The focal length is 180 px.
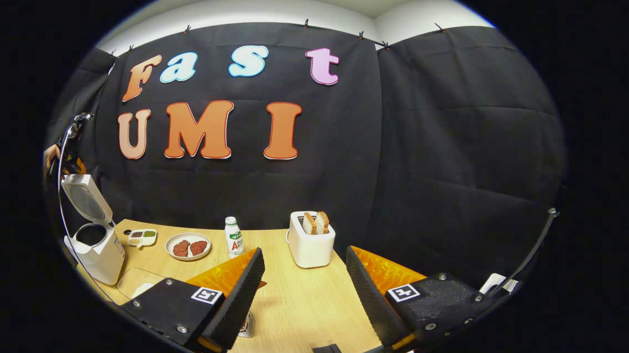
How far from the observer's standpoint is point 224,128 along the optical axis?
0.707 meters

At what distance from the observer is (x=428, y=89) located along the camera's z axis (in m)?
0.706

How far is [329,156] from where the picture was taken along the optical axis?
0.929 m

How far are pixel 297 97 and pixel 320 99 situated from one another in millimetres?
125

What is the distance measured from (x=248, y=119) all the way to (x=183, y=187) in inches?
19.96

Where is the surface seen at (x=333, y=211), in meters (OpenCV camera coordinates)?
(0.112, 0.231, 1.018)

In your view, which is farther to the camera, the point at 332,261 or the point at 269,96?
the point at 269,96

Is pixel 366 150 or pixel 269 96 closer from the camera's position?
pixel 269 96

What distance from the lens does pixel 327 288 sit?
1.434 feet

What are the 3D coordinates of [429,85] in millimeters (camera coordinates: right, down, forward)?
(627, -545, 692)

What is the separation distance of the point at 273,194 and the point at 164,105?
2.527 ft

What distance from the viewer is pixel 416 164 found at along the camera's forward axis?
81.9cm

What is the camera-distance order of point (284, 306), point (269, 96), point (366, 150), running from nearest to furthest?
1. point (284, 306)
2. point (269, 96)
3. point (366, 150)

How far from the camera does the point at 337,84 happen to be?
0.853 metres

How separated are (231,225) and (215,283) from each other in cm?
50.2

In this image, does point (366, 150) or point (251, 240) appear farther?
point (366, 150)

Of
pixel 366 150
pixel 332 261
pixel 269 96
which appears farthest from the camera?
pixel 366 150

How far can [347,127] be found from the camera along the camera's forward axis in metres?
0.933

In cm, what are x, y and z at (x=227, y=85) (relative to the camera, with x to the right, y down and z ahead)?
(-39.5, -48.3, 65.9)

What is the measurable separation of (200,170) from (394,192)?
3.359 ft

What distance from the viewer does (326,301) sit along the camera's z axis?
0.380 meters

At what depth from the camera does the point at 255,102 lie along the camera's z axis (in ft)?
2.399

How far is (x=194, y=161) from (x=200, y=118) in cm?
23.3
